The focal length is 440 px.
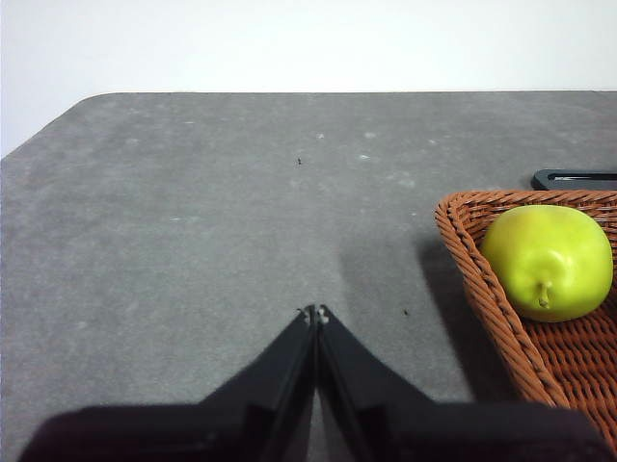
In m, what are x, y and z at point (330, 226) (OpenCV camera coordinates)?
(0.013, -0.005, 0.393)

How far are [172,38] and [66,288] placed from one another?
496 millimetres

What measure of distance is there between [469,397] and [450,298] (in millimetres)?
83

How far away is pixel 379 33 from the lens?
2.276 feet

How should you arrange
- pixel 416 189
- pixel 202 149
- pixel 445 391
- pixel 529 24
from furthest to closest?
pixel 529 24 > pixel 202 149 > pixel 416 189 > pixel 445 391

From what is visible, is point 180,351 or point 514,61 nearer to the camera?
point 180,351

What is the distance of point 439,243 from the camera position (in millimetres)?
372

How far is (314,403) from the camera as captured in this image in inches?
9.43

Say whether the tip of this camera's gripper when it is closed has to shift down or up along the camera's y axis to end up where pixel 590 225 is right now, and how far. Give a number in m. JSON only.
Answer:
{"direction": "up", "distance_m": 0.030}

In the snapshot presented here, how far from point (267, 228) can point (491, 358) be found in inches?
8.19

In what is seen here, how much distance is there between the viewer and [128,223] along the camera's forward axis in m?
0.394

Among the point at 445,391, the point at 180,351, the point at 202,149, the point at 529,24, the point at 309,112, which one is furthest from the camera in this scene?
the point at 529,24

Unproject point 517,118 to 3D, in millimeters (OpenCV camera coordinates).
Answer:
(291, -163, 636)

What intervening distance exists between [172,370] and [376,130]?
1.420 feet

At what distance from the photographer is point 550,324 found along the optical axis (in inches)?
10.88

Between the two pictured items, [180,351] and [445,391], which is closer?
[445,391]

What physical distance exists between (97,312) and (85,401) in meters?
0.073

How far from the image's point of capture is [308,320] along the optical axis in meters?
0.118

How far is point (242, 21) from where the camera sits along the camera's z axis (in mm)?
672

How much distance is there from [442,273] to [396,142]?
264 millimetres

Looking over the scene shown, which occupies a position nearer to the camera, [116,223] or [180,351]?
[180,351]

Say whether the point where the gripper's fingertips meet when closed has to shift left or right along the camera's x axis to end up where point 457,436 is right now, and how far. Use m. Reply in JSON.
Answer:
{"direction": "right", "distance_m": 0.017}

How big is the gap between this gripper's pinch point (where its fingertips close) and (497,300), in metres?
0.126

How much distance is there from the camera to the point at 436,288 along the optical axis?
0.324 metres

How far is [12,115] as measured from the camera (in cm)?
72.7

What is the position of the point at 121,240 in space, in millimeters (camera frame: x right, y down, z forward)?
(-164, 7, 372)

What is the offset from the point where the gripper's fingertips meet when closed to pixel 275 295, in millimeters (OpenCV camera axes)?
(-29, 20, 182)
